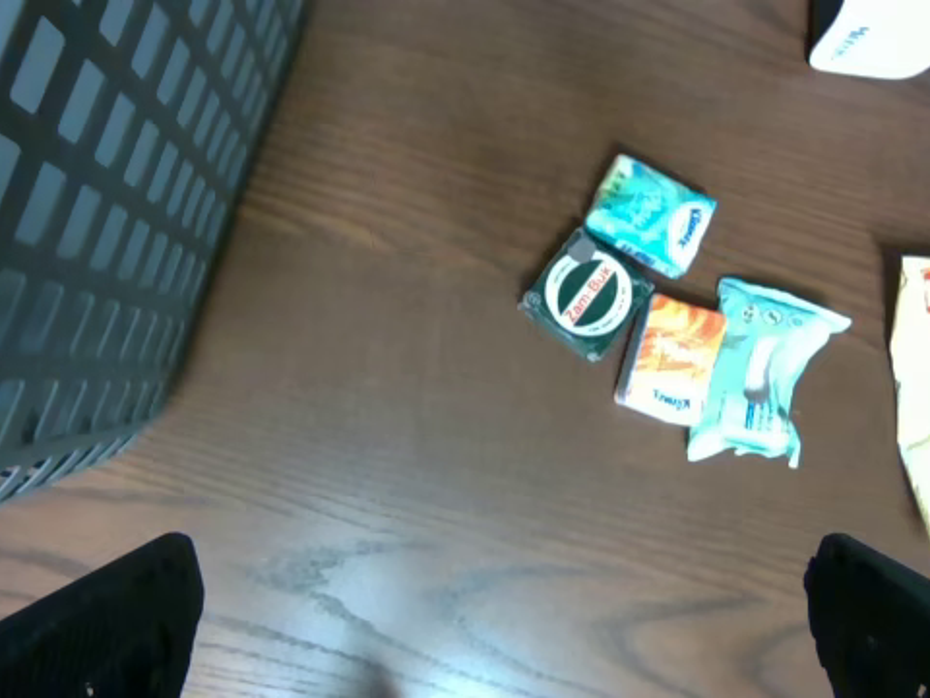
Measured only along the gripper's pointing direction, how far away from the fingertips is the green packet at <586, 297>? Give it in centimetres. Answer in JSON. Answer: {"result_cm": 30.5}
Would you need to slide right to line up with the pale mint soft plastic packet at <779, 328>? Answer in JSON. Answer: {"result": true}
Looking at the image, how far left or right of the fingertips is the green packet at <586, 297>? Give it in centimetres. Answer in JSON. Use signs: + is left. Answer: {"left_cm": -5.6}
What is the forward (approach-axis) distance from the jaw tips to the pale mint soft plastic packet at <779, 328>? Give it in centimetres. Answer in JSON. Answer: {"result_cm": 29.5}
